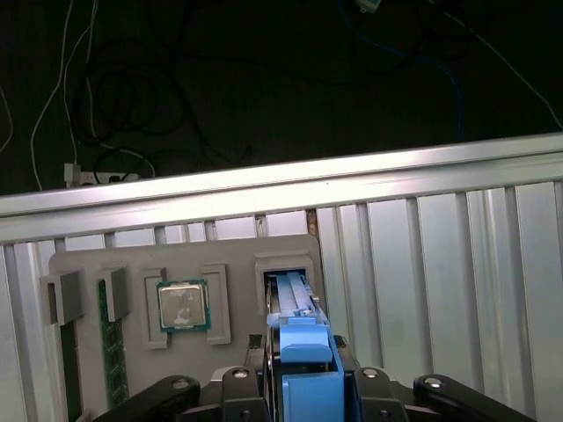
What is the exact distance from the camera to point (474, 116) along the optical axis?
110.4cm

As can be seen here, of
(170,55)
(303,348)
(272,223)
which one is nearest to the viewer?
(303,348)

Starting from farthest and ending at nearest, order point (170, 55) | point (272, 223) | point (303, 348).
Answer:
point (170, 55) → point (272, 223) → point (303, 348)

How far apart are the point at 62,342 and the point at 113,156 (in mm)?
964

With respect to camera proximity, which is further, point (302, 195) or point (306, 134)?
point (306, 134)

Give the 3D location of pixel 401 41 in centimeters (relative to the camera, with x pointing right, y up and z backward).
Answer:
(38.0, 55.1, -109.2)

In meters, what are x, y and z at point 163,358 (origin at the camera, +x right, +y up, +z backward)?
(-0.090, -0.109, -0.264)

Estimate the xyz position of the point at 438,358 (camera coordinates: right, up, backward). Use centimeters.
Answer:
(12.6, -11.4, -27.7)

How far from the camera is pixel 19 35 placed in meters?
1.096

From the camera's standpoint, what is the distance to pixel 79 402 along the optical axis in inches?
10.26

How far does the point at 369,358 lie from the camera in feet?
0.905

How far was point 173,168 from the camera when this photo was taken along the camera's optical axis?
1.093 m

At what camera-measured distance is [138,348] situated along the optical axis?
264 millimetres

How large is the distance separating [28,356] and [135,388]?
3.59 inches

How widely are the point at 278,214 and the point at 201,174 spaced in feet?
0.221

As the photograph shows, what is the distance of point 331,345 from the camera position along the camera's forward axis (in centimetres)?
12.3

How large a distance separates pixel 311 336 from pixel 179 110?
3.575 feet

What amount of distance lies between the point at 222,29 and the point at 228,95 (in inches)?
8.15

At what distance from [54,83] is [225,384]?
1.312m

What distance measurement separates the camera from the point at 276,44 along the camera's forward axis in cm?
108.5

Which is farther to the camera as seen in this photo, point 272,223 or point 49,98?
point 49,98

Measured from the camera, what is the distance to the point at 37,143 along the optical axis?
1.100 meters

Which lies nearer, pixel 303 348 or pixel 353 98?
pixel 303 348
